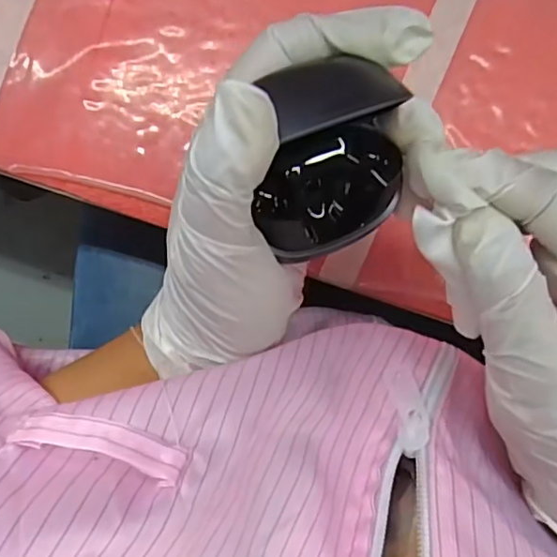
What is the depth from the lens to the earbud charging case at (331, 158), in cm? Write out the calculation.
Opposite edges: (330, 56), (330, 253)
True span parallel to the image plane ≈ 6.4 cm
Apparent span = 253 − 56 = 197 px
Focal length ≈ 560 px
Distance = focal length × true span ÷ apparent span = 560 × 6.4 ÷ 197 = 18.2 cm
